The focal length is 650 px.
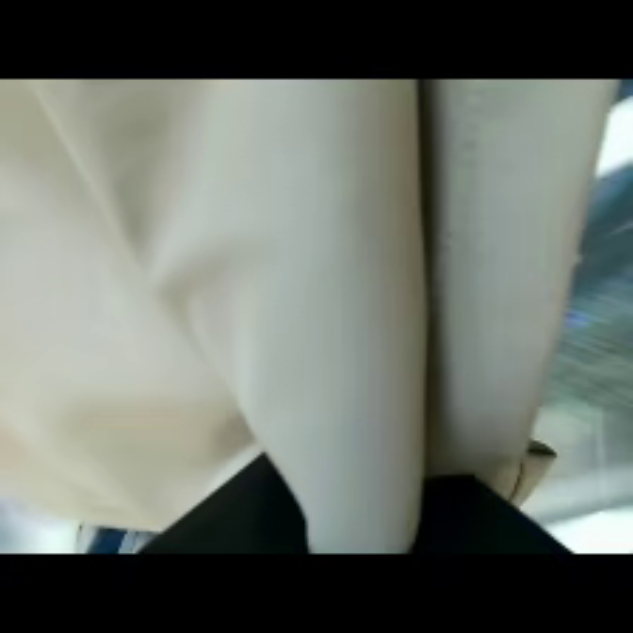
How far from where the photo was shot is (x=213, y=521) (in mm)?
107

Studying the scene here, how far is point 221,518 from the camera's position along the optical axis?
4.25 inches

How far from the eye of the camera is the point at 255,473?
12.8 centimetres
